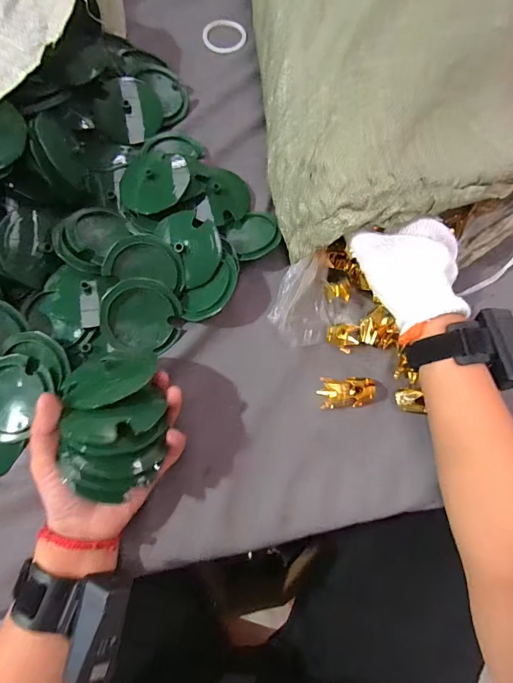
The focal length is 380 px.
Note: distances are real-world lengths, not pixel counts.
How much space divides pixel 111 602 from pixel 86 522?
6.2 centimetres

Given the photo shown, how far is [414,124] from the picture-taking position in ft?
1.098

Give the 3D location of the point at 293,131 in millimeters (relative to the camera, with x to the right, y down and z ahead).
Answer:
(35, -200, 358)

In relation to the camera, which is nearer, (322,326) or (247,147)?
(322,326)

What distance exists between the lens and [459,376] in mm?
300

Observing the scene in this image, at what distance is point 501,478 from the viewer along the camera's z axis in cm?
26.7

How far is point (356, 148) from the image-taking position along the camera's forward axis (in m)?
0.331

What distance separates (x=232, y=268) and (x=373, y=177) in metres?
0.149

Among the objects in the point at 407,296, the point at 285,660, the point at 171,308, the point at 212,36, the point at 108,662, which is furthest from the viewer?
the point at 212,36

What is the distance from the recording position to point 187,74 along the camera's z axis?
48.5 centimetres

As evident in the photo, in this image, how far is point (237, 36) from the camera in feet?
1.680

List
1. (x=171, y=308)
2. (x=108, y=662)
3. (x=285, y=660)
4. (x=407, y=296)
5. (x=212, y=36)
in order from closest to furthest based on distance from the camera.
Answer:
(x=108, y=662), (x=407, y=296), (x=171, y=308), (x=285, y=660), (x=212, y=36)

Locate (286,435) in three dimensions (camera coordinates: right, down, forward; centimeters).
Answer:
(2.8, 8.9, 35.4)

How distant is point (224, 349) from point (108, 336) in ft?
0.371

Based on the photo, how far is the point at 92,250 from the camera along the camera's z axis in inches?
14.51

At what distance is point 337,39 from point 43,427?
41.5cm

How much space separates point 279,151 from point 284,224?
0.230ft

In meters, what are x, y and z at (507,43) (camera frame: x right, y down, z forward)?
(0.232, -0.276, 0.348)

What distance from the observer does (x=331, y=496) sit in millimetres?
341

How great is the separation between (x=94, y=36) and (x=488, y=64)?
42.3 centimetres

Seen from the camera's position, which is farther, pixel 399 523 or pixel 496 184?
pixel 399 523

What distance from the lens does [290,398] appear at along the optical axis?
36.2 cm

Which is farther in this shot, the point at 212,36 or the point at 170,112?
the point at 212,36
